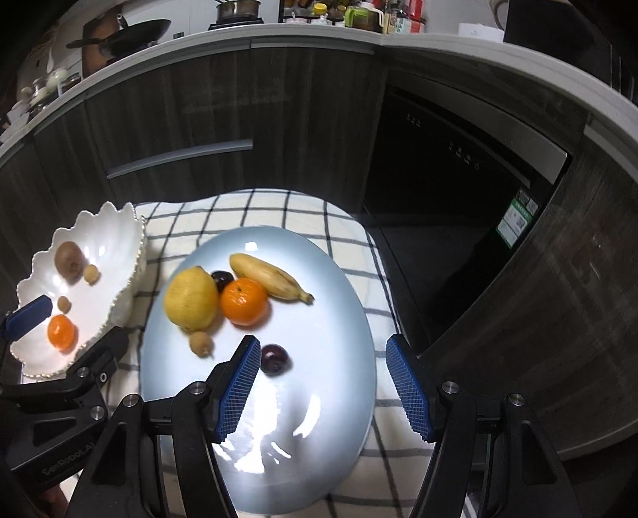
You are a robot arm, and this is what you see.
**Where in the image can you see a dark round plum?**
column 274, row 359

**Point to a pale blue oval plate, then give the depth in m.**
column 339, row 319, 0.247 metres

